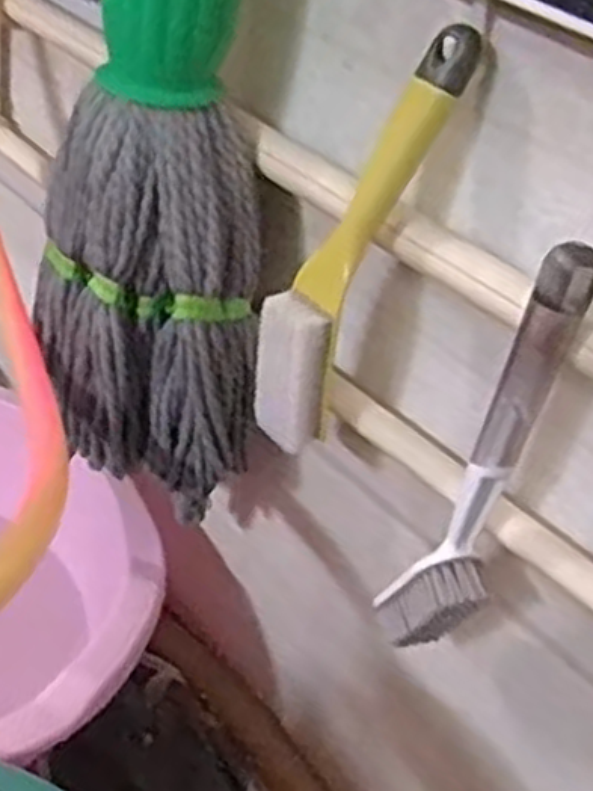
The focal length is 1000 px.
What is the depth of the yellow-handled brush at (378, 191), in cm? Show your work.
Edge pixels: (455, 23), (273, 444)
Actual size parallel to the image plane ≈ 23.2 cm
Size in pixels = √((455 − 273)² + (444 − 23)²) = 459 px
Depth = focal length × actual size ÷ size in pixels = 1000 × 23.2 ÷ 459 = 50.5 cm
